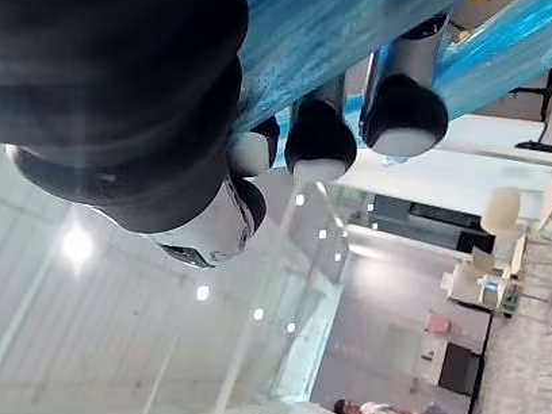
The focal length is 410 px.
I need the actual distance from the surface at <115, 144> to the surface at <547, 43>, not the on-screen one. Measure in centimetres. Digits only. 14.9
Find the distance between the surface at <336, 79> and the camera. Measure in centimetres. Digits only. 12.7
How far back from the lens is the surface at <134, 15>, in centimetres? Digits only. 4.8
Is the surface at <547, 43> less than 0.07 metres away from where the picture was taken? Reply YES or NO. NO
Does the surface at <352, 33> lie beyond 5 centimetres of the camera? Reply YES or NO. YES
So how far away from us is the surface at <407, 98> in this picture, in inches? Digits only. 4.6
